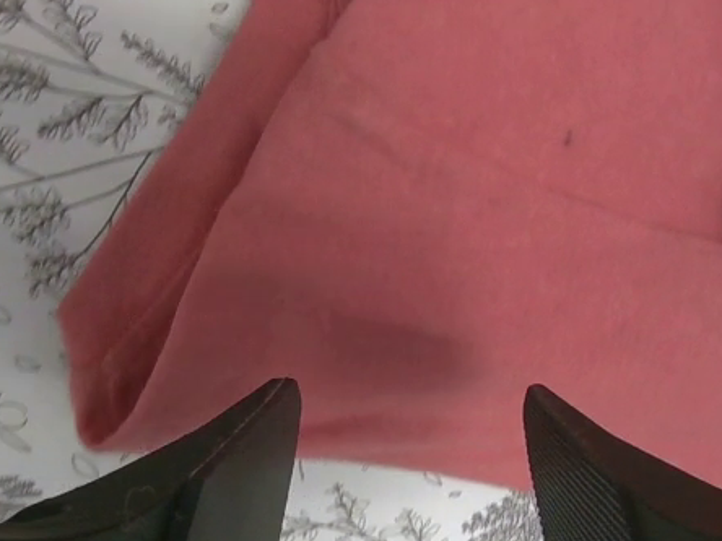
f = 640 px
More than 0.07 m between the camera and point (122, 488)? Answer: Yep.
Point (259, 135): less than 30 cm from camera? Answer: Yep.
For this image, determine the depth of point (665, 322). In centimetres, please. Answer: 19.1
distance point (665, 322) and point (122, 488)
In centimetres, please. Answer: 16.6
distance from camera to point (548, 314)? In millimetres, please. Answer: 181
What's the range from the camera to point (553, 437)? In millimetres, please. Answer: 111
